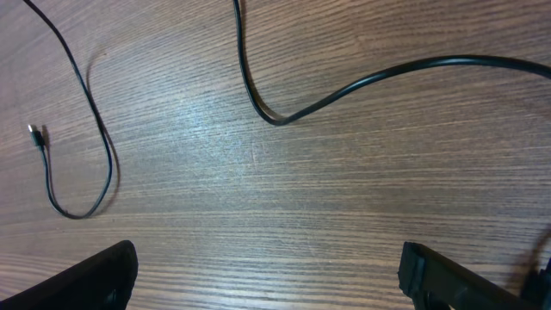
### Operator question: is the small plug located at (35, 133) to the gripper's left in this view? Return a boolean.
true

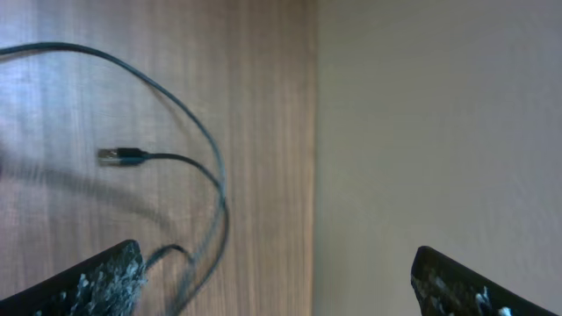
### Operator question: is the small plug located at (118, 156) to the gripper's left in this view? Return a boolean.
true

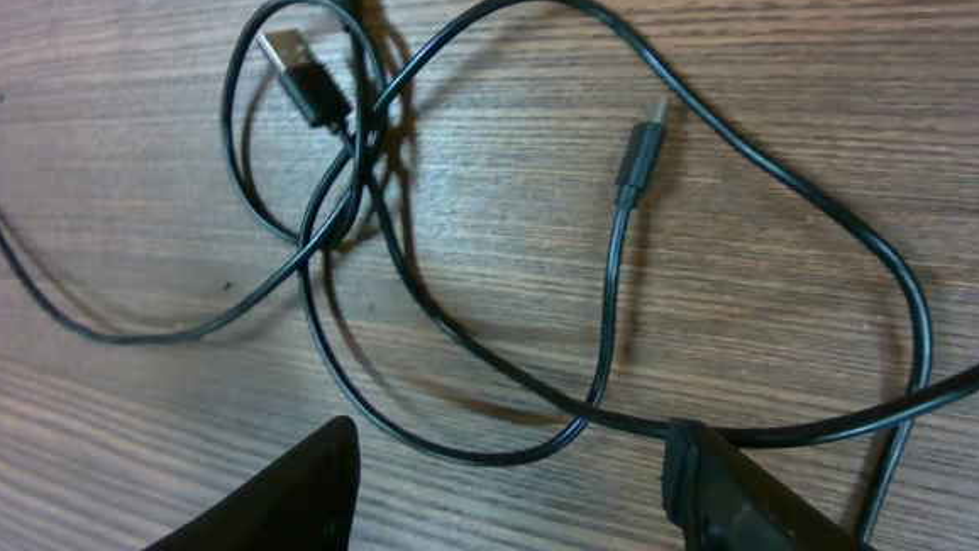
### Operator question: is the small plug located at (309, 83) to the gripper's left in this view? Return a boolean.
true

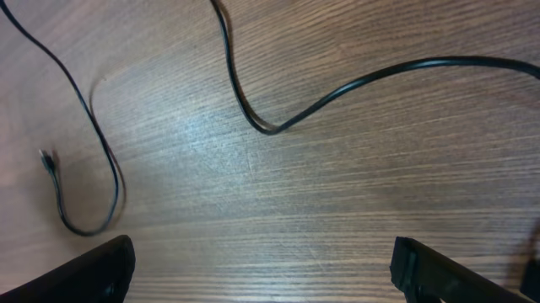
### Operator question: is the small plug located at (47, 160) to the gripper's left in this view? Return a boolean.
true

